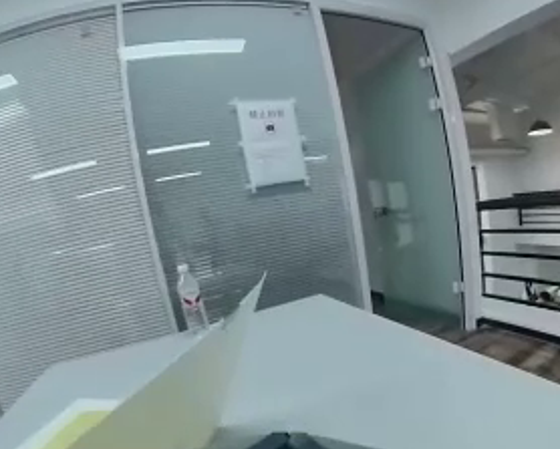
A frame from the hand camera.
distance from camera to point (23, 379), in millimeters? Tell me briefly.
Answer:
The estimated depth of point (23, 379) from the camera is 1123 mm.
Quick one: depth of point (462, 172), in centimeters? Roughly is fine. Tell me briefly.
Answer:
Relative to the camera, point (462, 172) sits at a depth of 198 cm.
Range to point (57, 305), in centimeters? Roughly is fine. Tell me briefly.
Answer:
The distance from the camera to point (57, 305) is 123 cm.
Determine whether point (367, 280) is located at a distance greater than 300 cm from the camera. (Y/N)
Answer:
N.
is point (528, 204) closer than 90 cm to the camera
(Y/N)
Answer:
N.
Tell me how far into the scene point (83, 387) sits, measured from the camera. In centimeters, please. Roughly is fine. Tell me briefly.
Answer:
The depth of point (83, 387) is 61 cm.
